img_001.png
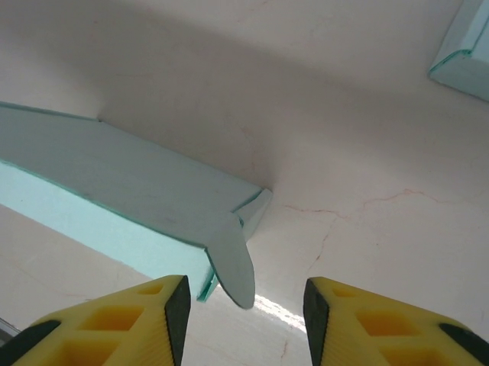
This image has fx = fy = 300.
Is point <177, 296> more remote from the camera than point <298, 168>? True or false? False.
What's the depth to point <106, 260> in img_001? Around 9.9 inches.
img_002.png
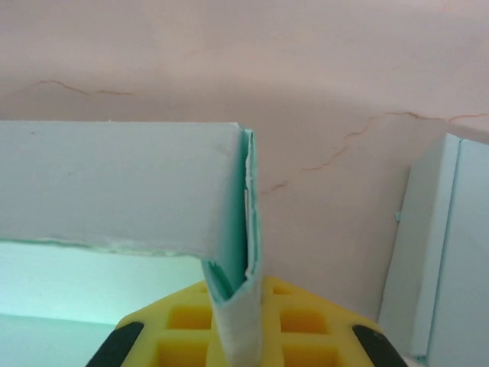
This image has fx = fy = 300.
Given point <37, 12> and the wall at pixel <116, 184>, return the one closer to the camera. It looks like the wall at pixel <116, 184> is nearer.
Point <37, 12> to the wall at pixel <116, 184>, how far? It's about 10.3 inches.
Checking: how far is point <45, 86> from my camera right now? 8.5 inches.
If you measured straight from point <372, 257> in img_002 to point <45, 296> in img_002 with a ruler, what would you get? Roughly 6.2 inches.
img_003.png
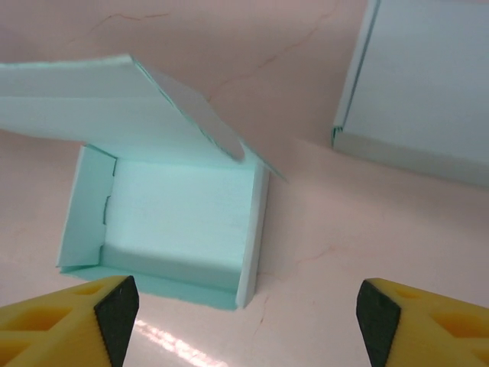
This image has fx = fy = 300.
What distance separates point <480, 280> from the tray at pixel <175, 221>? My estimate is 8.8 inches.
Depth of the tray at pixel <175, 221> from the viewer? Around 10.1 inches.
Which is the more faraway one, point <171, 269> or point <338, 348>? Point <171, 269>, I'd say.
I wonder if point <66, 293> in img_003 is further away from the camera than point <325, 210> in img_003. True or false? False.
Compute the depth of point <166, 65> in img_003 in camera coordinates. It's about 11.3 inches away.
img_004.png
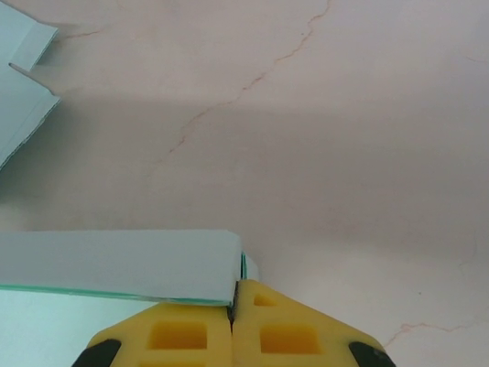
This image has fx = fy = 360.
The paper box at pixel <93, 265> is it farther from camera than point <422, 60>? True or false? False.
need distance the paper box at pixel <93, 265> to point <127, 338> approx 1.0 inches
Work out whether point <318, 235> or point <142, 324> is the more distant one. I'd go with point <318, 235>.
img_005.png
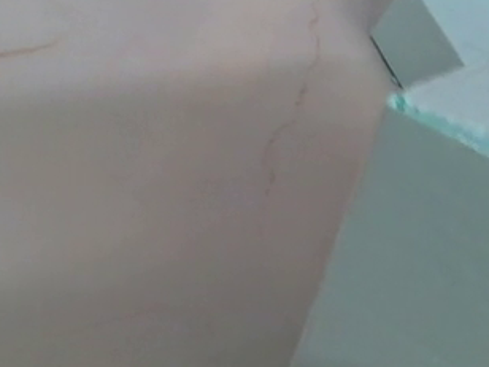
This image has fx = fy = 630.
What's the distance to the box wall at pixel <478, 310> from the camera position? 3.3 inches.
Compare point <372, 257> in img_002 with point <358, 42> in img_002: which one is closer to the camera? Point <372, 257> in img_002 is the nearer one.
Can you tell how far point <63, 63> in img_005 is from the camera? The depth is 10.5 inches.
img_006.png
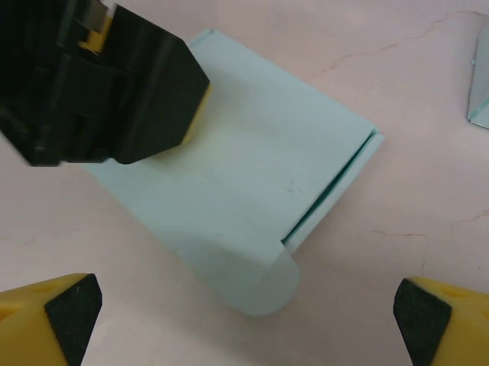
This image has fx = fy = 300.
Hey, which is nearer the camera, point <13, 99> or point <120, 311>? Point <13, 99> is nearer the lens.
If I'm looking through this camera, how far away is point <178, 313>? About 7.3 inches.
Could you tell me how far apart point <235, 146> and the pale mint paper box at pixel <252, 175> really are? Straight line: 0.9 inches.
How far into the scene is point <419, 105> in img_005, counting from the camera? Around 3.4 inches.
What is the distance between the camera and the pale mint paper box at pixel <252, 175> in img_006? Roughly 6.9 inches from the viewpoint.
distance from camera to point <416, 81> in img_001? That's 7.7 inches.
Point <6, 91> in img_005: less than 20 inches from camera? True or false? True.
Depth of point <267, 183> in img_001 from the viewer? I'd estimate 8.7 inches.
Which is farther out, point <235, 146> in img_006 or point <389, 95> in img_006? Point <389, 95> in img_006.
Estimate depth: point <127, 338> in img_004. About 2.5 inches from the camera.
